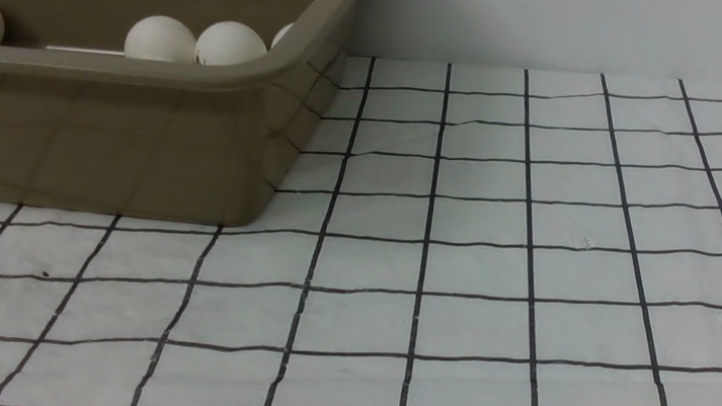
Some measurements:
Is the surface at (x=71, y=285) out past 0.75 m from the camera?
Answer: no
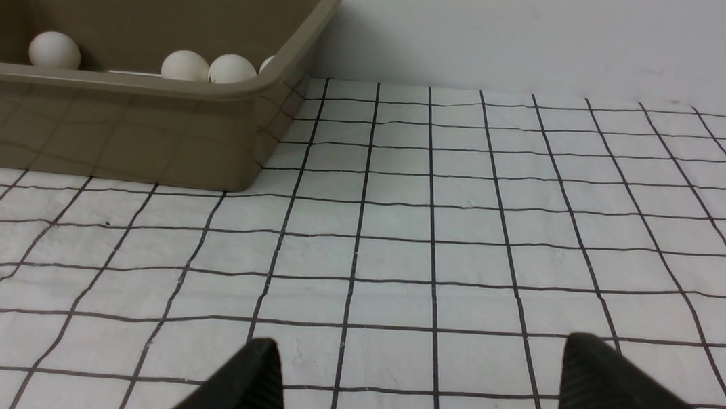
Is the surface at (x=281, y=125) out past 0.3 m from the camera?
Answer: yes
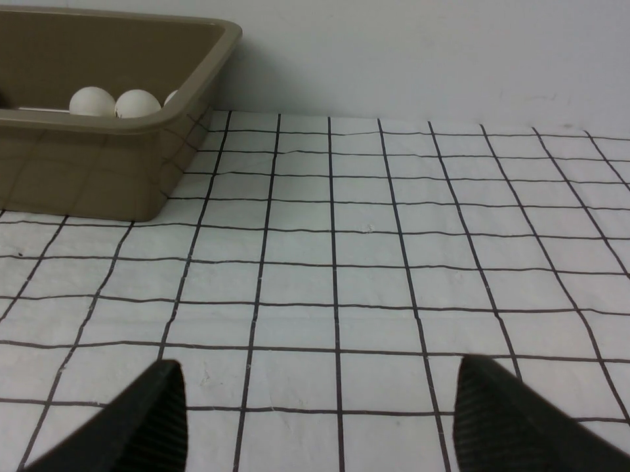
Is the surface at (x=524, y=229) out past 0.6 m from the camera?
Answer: no
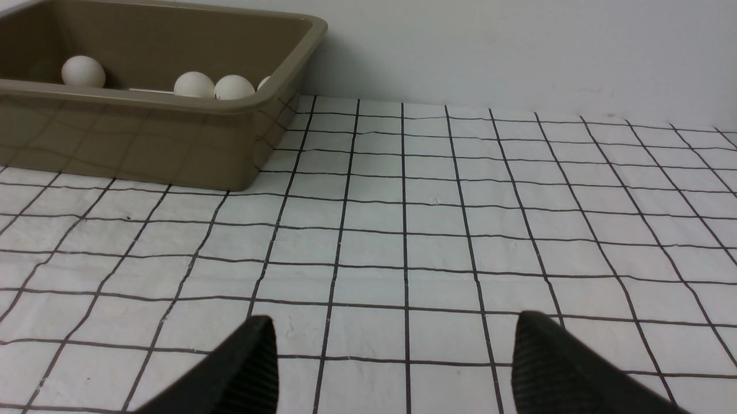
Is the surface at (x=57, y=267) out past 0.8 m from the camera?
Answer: no
